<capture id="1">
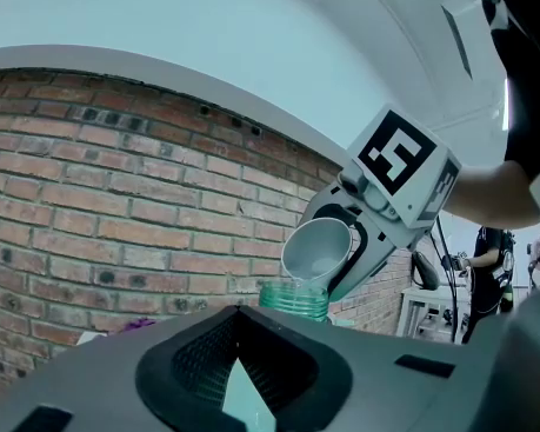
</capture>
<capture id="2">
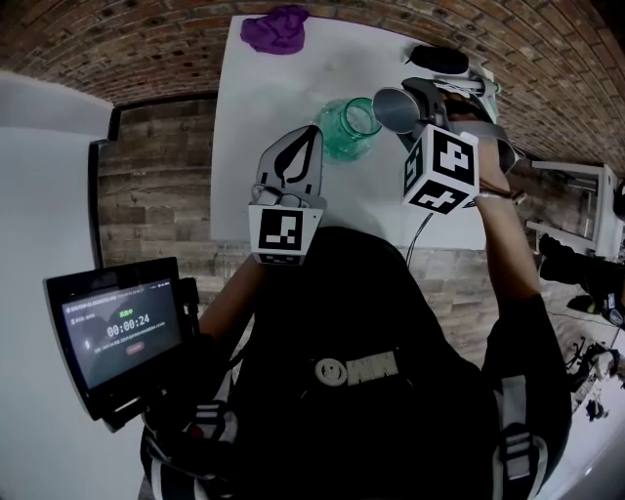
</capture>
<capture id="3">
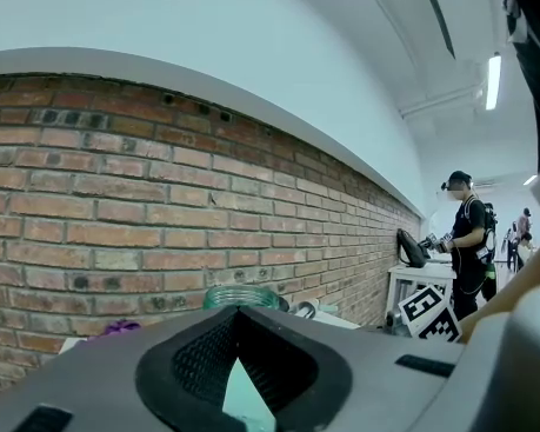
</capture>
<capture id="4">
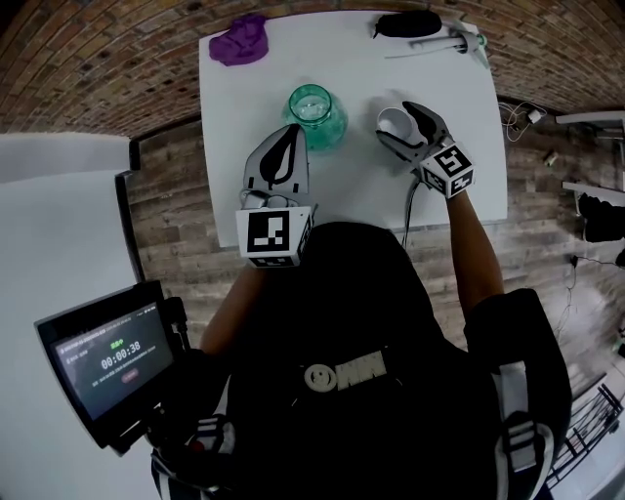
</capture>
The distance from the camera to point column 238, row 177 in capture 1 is 54.0 cm.
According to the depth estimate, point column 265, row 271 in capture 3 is 59.9 cm from the camera.
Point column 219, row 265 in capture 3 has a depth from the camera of 49.1 cm.
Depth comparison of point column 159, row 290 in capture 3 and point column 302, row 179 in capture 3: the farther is point column 302, row 179 in capture 3.
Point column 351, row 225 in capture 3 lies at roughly 102.9 cm from the camera.
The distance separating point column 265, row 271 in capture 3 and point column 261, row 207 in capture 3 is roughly 21.9 cm.
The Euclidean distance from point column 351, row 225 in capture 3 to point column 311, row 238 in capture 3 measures 39.4 cm.
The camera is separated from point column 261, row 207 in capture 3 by 60.9 cm.
